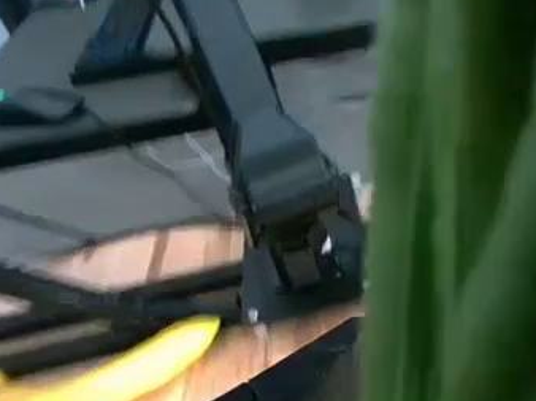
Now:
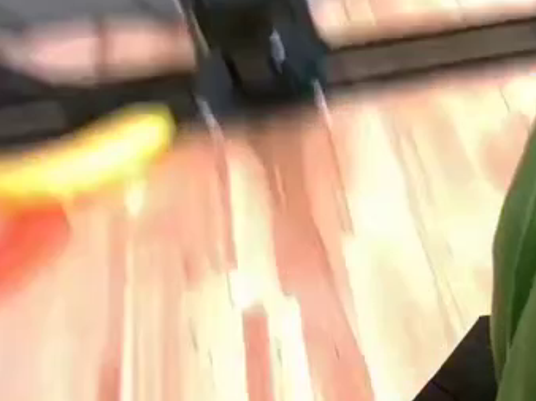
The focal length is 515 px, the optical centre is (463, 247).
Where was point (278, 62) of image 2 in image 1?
[327, 262]
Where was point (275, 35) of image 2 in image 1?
[325, 237]
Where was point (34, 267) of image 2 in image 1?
out of view
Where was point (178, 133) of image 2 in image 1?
[220, 336]
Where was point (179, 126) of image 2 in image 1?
[223, 329]
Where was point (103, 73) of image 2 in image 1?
[156, 281]
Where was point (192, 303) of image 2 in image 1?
out of view
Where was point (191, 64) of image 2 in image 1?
[241, 266]
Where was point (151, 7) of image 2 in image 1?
[209, 211]
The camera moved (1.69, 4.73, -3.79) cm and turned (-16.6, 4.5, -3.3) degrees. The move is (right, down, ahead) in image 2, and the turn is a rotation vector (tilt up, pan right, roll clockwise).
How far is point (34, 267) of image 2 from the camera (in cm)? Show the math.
In image 1: out of view, so can't triangulate
Depth ~ 41.2 cm
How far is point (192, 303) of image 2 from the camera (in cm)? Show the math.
In image 1: out of view, so can't triangulate
Depth ~ 40.3 cm
